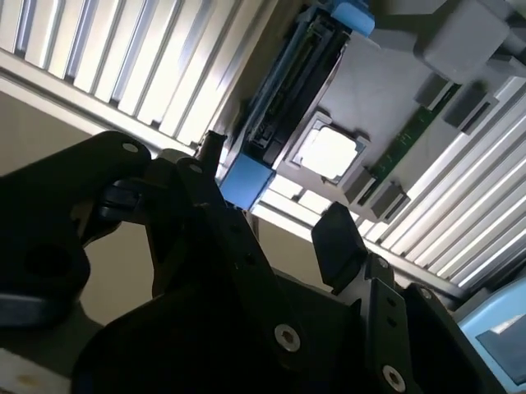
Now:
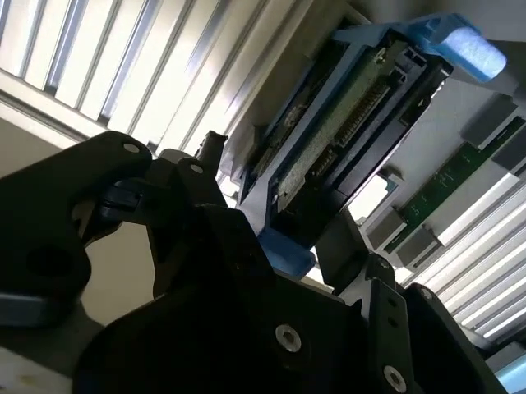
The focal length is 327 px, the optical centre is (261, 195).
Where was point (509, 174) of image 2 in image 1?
[461, 133]
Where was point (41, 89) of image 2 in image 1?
[61, 78]
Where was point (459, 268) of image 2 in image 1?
[430, 221]
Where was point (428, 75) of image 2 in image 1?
[336, 36]
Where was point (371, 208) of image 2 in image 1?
[344, 167]
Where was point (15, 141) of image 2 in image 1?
[40, 126]
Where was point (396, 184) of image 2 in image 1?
[364, 145]
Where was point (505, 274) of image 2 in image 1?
[470, 225]
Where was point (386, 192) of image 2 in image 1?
[356, 153]
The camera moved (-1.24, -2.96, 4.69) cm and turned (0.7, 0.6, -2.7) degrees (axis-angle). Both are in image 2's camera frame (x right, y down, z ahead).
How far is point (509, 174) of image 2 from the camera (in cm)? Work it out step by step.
Match in image 1: (461, 133)
Lens distortion: small
Corrected for the turn = (461, 133) rotated by (-0.7, -0.6, 2.7) degrees = (458, 147)
Shift in x = 458 - 509 = -51 px
Pixels from centre = 458 - 261 = 197 px
Depth = (focal length × move right - pixels from centre × move ahead) / shift = (327 × (-1.24) - 197 × 4.69) / (-51) = (-405.48 - 923.93) / (-51) = -1329.41 / (-51) = 26.1 cm
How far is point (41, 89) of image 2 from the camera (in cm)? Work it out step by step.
Match in image 1: (61, 78)
Lens distortion: small
Corrected for the turn = (61, 78) rotated by (-0.7, -0.6, 2.7) degrees = (63, 72)
Shift in x = 63 - 41 = 22 px
Pixels from centre = 63 - 261 = -198 px
Depth = (focal length × move right - pixels from centre × move ahead) / shift = (327 × (-1.24) - (-198) × 4.69) / 22 = (-405.48 - (-928.62)) / 22 = 523.14 / 22 = 23.8 cm
